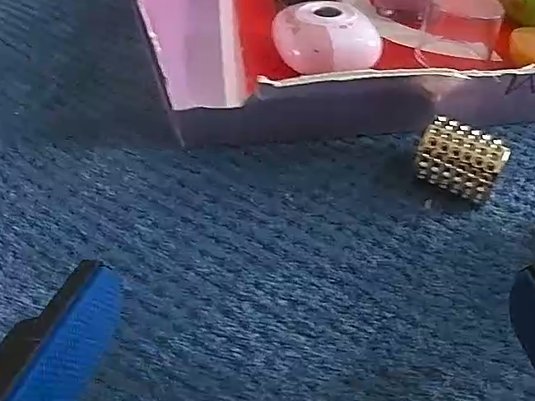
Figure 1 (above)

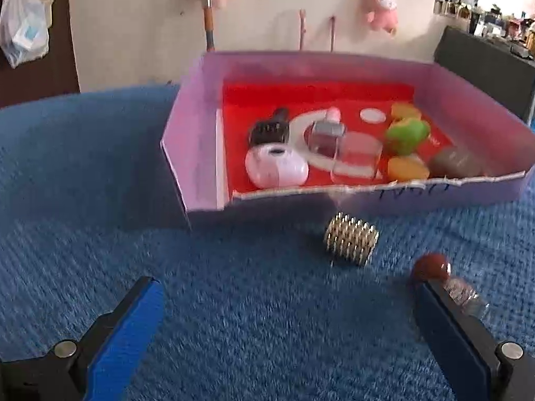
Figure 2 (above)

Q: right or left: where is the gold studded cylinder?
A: right
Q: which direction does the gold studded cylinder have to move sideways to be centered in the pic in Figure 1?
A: left
